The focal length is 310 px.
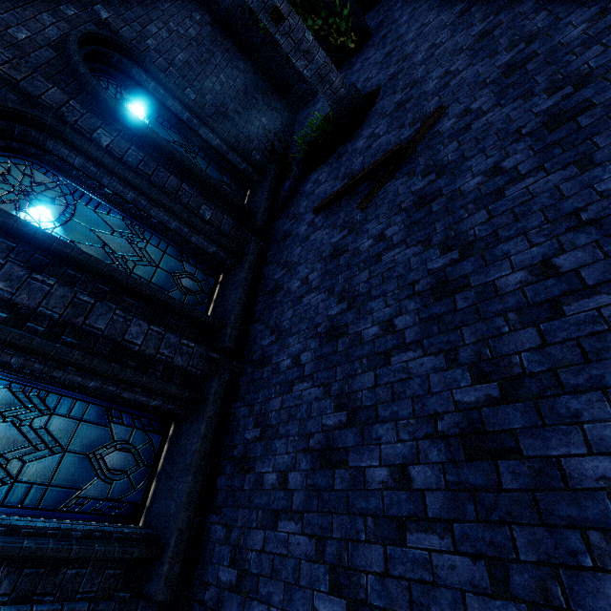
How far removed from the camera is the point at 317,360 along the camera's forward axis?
4055 mm

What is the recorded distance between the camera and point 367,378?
334 centimetres

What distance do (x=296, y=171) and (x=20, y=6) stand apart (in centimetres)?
540

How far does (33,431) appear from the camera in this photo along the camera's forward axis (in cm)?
351

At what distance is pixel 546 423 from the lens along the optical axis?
2088 millimetres

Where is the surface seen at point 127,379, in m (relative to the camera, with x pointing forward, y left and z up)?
(3.85, 2.24, -0.93)

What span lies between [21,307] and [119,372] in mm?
1296

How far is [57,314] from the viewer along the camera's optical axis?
3697 millimetres

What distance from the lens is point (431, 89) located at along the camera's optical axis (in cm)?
529

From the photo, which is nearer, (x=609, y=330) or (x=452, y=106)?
(x=609, y=330)

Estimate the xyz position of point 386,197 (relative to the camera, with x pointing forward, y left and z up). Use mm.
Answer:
(4719, -1246, 1674)

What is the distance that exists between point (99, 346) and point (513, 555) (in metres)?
4.57

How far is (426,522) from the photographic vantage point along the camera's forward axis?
2311 millimetres

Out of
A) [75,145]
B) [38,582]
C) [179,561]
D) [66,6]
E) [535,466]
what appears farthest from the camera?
[66,6]

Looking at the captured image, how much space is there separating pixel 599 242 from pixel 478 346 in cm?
119

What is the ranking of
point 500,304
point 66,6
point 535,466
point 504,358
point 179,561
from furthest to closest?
1. point 66,6
2. point 179,561
3. point 500,304
4. point 504,358
5. point 535,466

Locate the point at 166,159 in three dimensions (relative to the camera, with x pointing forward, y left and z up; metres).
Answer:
(5.93, 2.70, 2.83)

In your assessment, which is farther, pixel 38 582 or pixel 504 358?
pixel 38 582

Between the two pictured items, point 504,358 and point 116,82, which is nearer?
point 504,358

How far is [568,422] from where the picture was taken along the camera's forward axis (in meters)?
2.01

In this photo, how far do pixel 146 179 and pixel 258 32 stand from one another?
7783 millimetres

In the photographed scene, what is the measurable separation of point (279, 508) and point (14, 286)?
154 inches

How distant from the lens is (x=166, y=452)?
14.2ft
